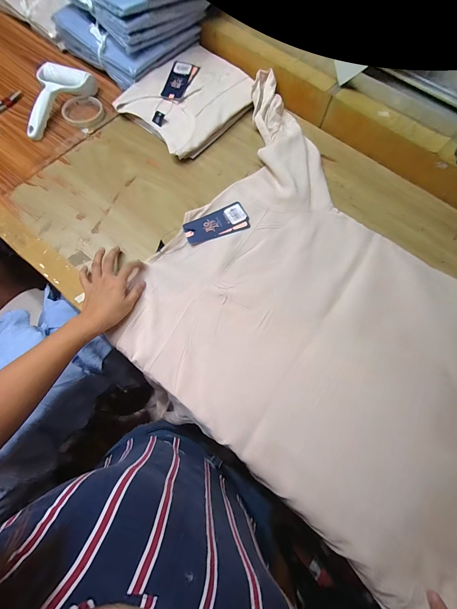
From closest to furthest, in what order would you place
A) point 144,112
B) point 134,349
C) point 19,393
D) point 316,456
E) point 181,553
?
point 181,553
point 19,393
point 316,456
point 134,349
point 144,112

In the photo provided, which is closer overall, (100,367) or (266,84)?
(100,367)

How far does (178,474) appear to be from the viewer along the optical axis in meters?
0.29

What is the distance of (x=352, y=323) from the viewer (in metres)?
0.44

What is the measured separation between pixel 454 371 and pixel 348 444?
19.9cm

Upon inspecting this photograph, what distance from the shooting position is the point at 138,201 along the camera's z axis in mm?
526

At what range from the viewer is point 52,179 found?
1.753ft

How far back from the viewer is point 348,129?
0.57m

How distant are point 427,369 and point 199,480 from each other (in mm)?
368

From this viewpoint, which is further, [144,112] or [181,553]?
[144,112]

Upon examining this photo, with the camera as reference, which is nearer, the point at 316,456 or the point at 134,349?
the point at 316,456

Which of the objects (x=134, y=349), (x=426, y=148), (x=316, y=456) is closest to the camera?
(x=316, y=456)

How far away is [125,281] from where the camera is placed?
0.44 metres

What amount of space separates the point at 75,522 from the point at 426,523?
43.0 centimetres

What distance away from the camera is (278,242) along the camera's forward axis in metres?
0.50

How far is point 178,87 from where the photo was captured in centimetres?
58.5

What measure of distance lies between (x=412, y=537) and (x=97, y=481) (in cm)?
40.6

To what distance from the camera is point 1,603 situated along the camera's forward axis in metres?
0.12

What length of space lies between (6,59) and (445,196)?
1059mm

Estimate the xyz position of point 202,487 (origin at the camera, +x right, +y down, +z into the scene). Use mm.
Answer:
(-29, 204, 304)

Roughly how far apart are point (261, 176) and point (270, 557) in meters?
0.67

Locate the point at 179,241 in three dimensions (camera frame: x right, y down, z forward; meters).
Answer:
(-0.088, -0.114, 0.493)

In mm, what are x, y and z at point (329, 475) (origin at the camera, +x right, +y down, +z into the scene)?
(138, 235, 376)
